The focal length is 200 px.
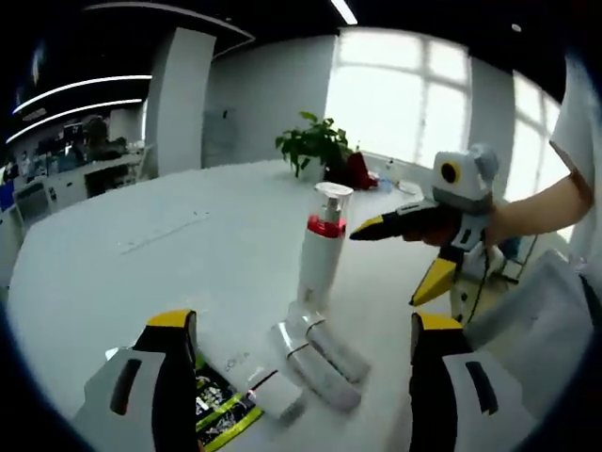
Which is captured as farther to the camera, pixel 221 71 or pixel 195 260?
pixel 221 71

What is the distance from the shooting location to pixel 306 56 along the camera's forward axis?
2037mm

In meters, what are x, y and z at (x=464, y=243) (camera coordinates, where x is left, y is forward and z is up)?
(-0.154, 0.147, -0.018)

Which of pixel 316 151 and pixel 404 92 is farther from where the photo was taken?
pixel 404 92

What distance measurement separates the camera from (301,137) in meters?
0.880

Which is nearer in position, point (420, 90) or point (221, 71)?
point (420, 90)

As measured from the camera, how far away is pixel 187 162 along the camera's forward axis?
242.5 centimetres

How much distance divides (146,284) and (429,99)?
270.8 cm

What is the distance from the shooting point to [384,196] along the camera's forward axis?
37.16 inches

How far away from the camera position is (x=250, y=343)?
0.195 metres

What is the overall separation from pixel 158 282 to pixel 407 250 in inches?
21.01

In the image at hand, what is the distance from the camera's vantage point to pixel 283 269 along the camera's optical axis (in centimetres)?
33.5

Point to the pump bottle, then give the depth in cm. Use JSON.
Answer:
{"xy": [320, 254], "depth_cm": 21.6}

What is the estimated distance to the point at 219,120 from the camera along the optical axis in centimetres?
295.3

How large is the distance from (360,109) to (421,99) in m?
0.794

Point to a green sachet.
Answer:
(221, 414)

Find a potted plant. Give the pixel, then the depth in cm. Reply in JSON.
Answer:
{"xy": [320, 146], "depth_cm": 86.2}

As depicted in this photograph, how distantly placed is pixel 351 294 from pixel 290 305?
0.355 feet

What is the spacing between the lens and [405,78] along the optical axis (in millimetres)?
1682

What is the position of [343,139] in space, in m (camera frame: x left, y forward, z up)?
(-0.202, 0.960, 0.440)
